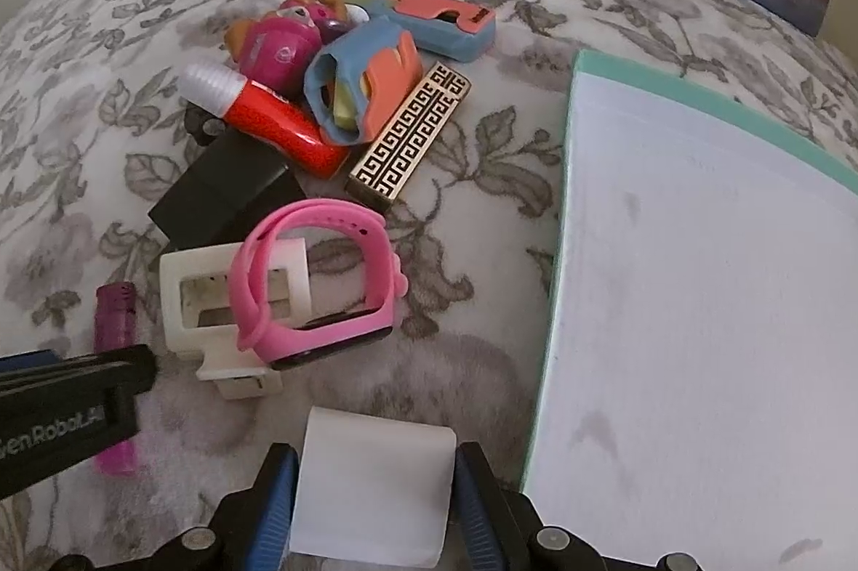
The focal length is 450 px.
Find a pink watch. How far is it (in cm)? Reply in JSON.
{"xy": [278, 344], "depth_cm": 11.7}
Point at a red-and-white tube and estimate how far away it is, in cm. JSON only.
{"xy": [246, 104], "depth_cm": 14.6}
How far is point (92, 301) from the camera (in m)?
0.179
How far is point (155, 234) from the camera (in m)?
0.186
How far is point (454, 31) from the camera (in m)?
0.183
